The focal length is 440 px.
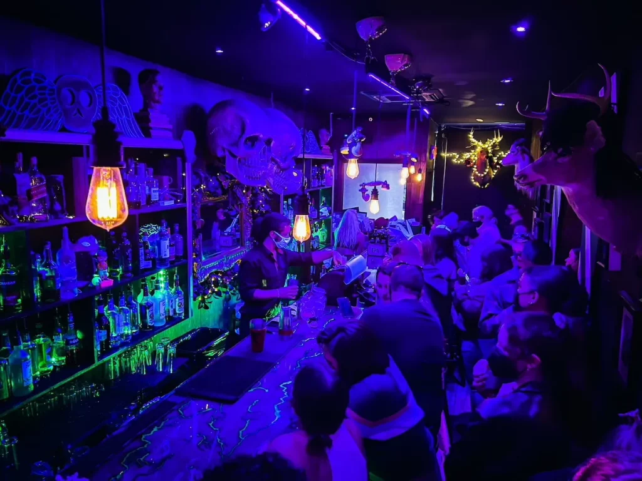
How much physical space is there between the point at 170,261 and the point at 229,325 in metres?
1.76

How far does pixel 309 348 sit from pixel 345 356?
1077mm

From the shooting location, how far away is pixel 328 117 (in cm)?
801

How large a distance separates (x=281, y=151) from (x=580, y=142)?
336 centimetres

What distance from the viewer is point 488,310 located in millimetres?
3871

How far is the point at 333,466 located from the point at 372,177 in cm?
864

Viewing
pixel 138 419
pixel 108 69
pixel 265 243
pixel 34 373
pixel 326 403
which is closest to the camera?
pixel 326 403

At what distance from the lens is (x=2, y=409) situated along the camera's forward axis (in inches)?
84.7

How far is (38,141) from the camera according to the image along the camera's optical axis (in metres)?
2.26

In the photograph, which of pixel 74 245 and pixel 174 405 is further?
pixel 74 245

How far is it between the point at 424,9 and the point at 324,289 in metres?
2.14

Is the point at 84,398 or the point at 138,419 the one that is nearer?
the point at 138,419

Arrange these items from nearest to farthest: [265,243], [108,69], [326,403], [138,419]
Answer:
1. [326,403]
2. [138,419]
3. [108,69]
4. [265,243]

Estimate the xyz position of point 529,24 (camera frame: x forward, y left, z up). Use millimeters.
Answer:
(2537, -1191, 1238)

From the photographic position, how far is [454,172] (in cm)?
1206

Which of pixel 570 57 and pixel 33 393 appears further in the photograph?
pixel 570 57

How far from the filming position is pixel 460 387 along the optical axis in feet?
14.7

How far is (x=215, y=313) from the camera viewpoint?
4805 millimetres

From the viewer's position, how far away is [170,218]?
11.9ft

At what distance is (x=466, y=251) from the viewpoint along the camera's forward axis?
6523mm

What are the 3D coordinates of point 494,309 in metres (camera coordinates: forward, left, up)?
(3.85, -1.50, -0.59)

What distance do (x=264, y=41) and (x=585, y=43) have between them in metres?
2.12

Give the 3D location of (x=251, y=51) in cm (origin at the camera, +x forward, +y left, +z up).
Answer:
(321, 50, 137)
